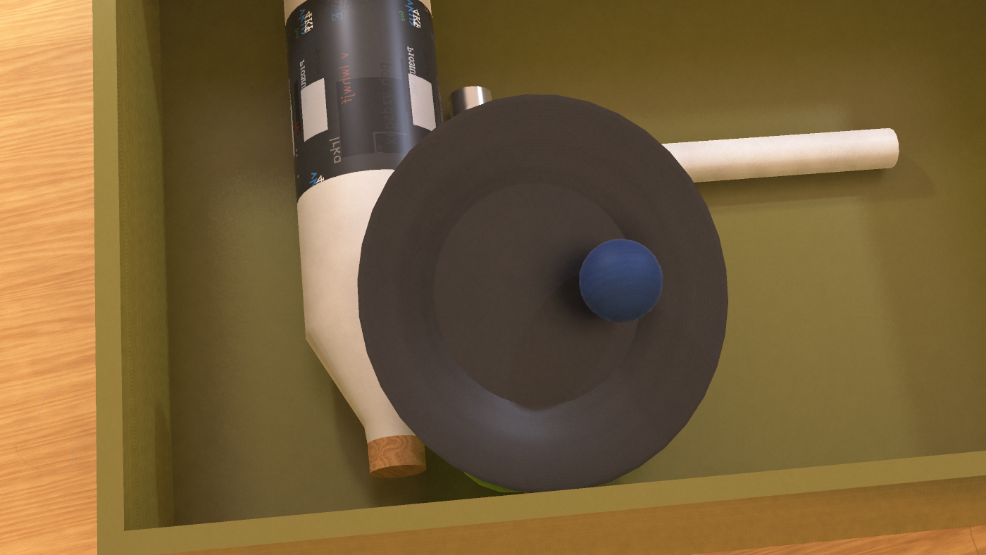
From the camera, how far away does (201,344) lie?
2.515ft

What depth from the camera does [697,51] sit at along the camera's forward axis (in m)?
0.866

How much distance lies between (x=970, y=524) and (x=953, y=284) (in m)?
0.150

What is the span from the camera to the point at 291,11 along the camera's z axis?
77.6cm

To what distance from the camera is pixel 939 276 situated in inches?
32.46

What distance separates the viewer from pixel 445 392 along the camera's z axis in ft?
2.170

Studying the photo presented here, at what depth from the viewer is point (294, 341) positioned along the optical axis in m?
0.772

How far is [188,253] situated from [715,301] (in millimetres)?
309

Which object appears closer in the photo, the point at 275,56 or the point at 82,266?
the point at 82,266

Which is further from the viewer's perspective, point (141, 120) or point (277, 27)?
point (277, 27)

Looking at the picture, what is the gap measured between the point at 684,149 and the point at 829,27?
15.4cm

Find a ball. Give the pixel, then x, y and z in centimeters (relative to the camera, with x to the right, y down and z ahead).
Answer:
(620,280), at (6.3, 0.2, 66.1)

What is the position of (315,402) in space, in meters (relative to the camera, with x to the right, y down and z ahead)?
(-0.101, 0.071, 0.761)

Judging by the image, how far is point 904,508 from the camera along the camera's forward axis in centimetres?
67.5

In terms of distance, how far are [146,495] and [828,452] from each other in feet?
1.274

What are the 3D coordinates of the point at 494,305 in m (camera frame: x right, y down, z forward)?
(0.001, 0.014, 0.680)

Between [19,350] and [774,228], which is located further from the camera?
[774,228]

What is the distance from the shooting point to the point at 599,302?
0.668 m
